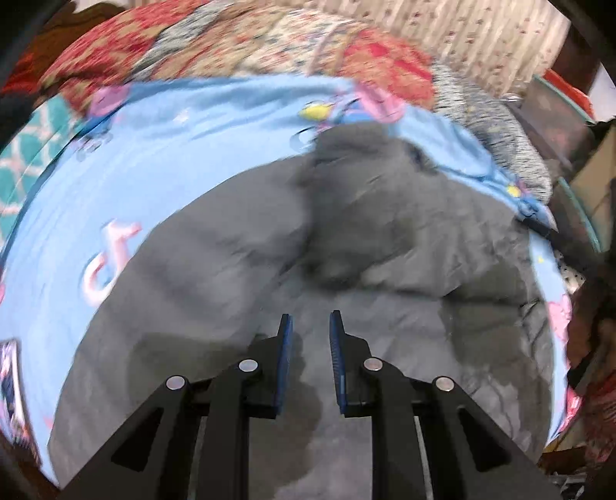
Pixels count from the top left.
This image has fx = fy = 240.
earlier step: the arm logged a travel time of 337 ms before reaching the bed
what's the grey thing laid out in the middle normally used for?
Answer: wearing, as clothing
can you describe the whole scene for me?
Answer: a dark grey garment is spread out on a bed with a light blue printed sheet, and the view is a bit blurry. two black gripper fingers reach in from the bottom, and another dark gripper or tool shows at the right edge. patterned fabrics and a pale curtain are at the back.
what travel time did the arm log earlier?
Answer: 337 ms
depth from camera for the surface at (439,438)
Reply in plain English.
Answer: The camera is 46 mm from the surface at (439,438).
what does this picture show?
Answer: a gripper's black fingers hovering over a dark grey piece of clothing laid on a blue patterned bedsheet.
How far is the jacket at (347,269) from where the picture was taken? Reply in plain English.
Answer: 191 mm from the camera.
